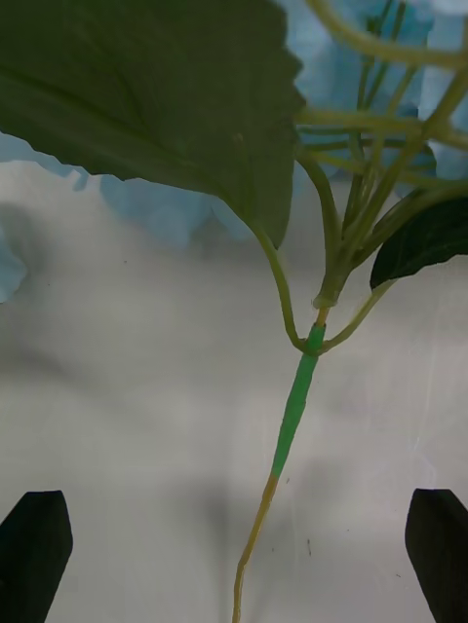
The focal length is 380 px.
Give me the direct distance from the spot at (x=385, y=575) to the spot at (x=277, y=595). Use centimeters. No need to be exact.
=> 4
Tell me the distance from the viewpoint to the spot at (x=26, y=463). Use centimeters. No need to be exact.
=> 16
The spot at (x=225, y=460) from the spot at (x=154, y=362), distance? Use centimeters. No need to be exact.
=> 5
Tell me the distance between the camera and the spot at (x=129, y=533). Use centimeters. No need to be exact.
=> 16
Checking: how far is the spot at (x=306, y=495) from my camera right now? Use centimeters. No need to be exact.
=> 14
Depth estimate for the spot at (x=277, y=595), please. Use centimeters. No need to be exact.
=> 15
